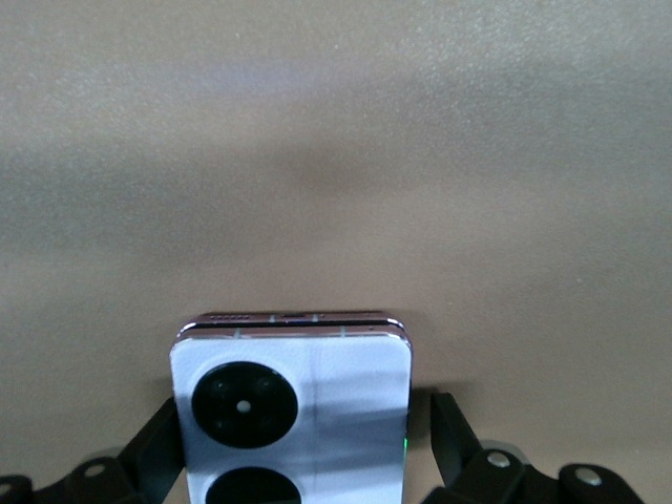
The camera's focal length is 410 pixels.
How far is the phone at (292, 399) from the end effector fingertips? 1.8 inches from the fingertips.
